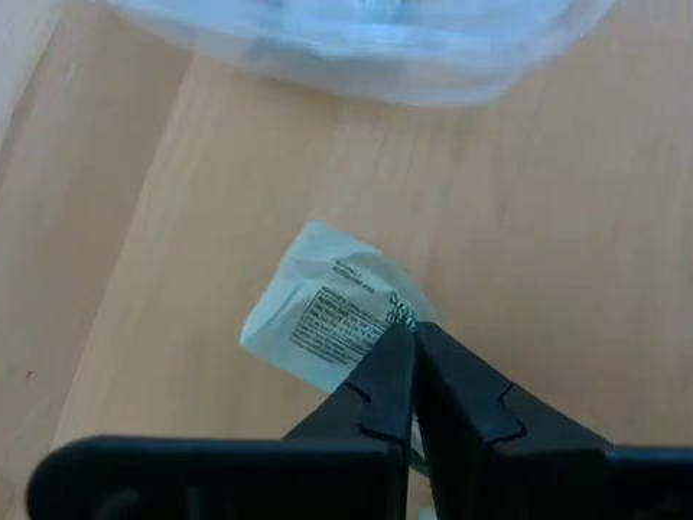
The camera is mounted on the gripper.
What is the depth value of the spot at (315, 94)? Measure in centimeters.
It's 12.2 cm away.
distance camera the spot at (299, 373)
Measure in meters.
About 0.110 m from the camera.
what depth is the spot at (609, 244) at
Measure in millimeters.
That's 106 mm.
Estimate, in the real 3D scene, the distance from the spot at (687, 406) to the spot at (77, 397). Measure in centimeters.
About 15.0 cm, straight-line.
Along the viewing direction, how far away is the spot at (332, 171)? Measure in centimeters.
It's 12.0 cm away.
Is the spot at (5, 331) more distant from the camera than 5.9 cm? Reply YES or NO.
YES
